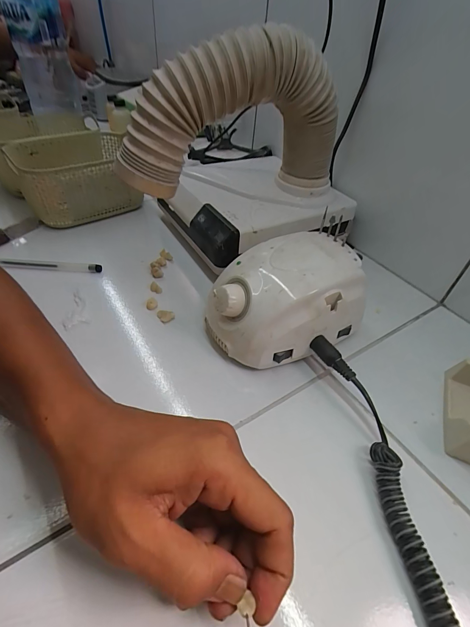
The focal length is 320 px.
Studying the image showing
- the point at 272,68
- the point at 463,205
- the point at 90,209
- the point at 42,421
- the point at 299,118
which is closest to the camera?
the point at 42,421

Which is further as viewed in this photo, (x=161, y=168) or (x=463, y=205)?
(x=463, y=205)

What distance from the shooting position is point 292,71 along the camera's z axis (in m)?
0.277

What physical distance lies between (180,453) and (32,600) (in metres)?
0.119

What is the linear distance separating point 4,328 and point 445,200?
0.616 meters

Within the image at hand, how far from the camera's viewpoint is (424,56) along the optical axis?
0.349 m

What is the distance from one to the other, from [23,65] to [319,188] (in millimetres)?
584

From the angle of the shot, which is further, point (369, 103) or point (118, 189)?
point (118, 189)

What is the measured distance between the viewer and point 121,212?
0.490 meters

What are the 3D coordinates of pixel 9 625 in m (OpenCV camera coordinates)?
(-0.118, 0.163, 0.166)

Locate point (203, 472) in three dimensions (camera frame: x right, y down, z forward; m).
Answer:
(-0.016, 0.080, 0.159)

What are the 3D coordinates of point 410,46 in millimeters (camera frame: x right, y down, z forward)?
(184, -279, 332)

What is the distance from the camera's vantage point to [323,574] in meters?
0.192

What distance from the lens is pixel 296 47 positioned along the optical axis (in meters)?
0.269

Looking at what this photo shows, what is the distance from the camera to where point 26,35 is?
540mm

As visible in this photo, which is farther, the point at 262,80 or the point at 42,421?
the point at 262,80

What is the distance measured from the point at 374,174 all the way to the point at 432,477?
0.408 m

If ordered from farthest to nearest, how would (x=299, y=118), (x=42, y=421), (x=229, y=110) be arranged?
(x=299, y=118), (x=229, y=110), (x=42, y=421)

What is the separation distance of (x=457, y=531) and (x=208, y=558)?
17.6 cm

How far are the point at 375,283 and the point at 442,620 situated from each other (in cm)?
30.6

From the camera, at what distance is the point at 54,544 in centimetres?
19.0

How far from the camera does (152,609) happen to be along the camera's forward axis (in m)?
0.174

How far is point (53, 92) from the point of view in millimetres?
593
